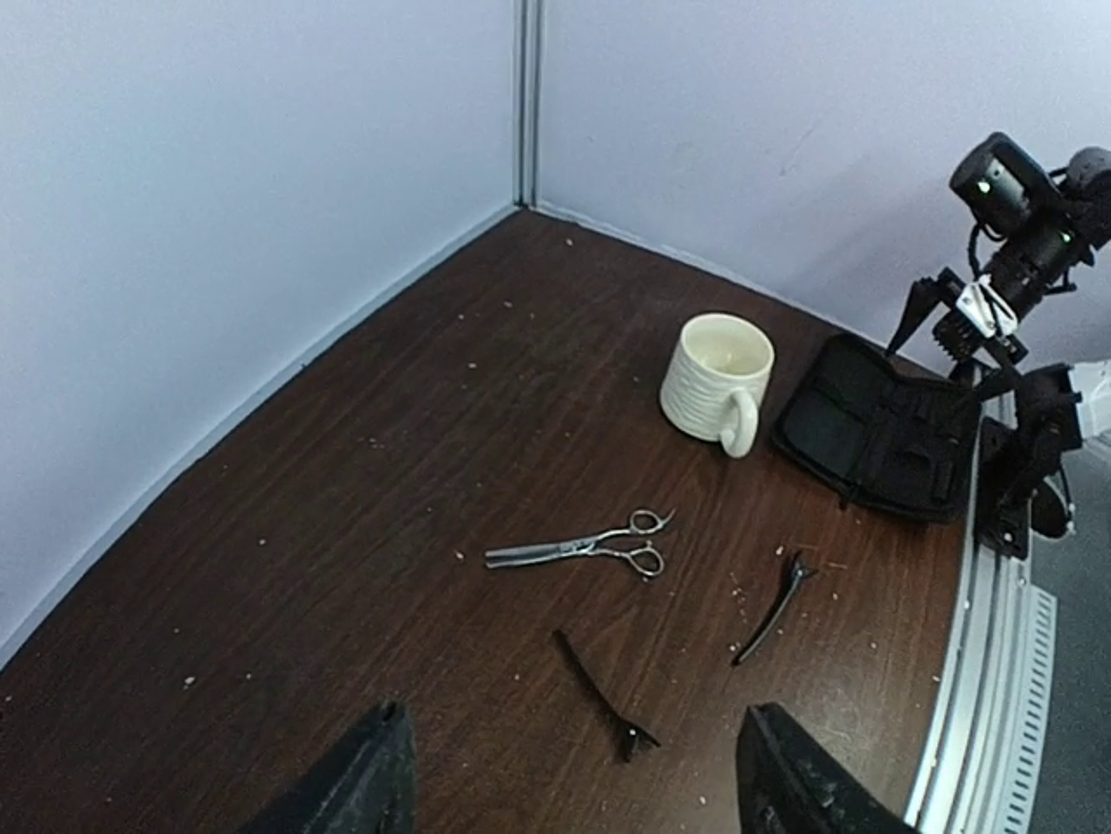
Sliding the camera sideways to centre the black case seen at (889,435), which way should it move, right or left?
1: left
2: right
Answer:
2
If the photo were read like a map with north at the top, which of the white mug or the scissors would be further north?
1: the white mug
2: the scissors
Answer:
1
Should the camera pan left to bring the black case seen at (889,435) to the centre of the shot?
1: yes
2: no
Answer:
2
